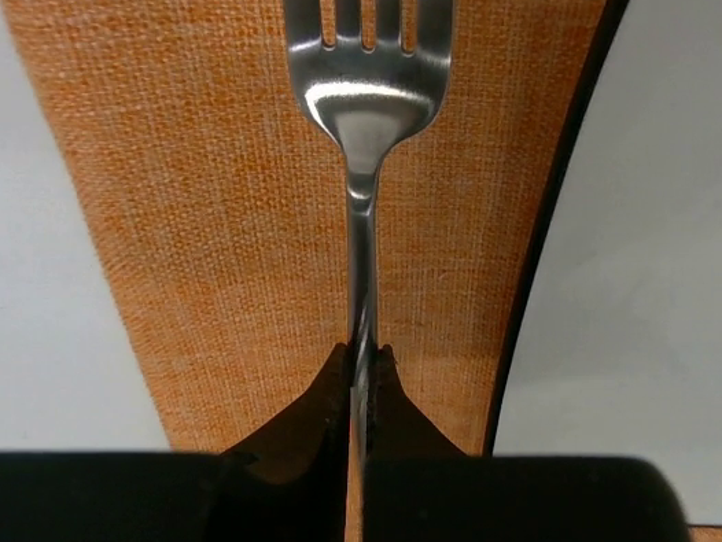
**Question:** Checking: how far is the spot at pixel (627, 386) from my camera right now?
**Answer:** 17.1 centimeters.

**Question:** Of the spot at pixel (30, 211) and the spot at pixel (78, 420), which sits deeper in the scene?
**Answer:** The spot at pixel (78, 420).

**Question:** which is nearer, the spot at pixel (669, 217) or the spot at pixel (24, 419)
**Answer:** The spot at pixel (669, 217).

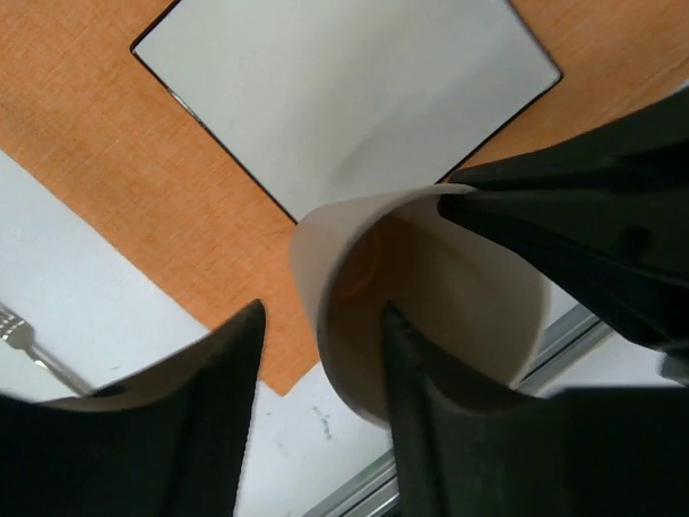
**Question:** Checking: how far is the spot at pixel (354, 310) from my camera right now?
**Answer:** 25.2 centimeters.

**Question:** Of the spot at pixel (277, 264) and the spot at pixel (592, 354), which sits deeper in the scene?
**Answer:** The spot at pixel (592, 354).

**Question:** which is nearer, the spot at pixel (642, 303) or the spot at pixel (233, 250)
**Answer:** The spot at pixel (642, 303).

